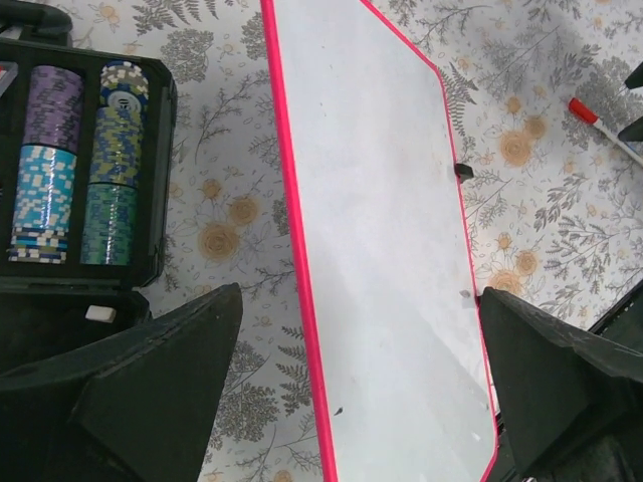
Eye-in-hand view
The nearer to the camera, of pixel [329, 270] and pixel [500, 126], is pixel [329, 270].
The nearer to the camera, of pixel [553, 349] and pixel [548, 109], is pixel [553, 349].
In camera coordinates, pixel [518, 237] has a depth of 49.9 centimeters.
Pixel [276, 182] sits 46.8 centimeters from the camera.
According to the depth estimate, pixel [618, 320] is 50.2 centimeters from the camera.
